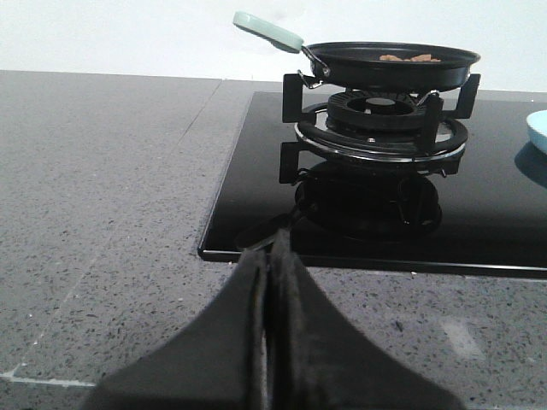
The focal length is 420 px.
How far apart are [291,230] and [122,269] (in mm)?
107

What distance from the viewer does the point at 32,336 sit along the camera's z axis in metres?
0.194

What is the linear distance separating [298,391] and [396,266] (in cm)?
19.8

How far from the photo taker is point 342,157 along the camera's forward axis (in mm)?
389

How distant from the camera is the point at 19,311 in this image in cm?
20.8

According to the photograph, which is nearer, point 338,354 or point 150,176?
point 338,354

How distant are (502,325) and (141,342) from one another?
6.87 inches

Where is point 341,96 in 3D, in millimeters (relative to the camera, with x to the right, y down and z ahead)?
(72, -96, 448)

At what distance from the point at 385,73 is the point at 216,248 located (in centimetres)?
20.3

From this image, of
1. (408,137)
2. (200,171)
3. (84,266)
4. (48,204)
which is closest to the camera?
(84,266)

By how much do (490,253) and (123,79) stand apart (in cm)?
60.8

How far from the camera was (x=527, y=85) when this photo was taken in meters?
0.703

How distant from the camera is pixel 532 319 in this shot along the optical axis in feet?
0.701

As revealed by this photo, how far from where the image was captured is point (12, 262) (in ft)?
0.799

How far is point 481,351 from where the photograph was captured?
0.637 ft

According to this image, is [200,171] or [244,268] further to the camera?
[200,171]

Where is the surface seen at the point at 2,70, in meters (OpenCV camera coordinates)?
(-0.462, -0.196, 0.716)

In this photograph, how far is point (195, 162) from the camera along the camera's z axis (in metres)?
0.385

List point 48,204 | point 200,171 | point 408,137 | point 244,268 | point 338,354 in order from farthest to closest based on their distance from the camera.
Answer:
point 408,137 → point 200,171 → point 48,204 → point 244,268 → point 338,354

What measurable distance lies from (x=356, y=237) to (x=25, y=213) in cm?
22.8

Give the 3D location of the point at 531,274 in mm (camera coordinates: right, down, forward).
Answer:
(149, 51, 245)

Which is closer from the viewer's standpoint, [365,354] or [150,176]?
[365,354]

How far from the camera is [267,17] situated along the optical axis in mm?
668
